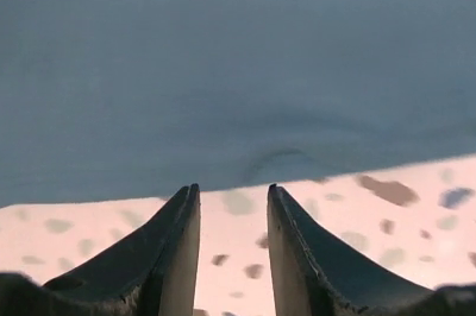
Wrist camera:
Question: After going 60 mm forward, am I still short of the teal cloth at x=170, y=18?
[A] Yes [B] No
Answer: A

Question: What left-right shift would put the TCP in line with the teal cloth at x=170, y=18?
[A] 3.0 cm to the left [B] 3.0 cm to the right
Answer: A

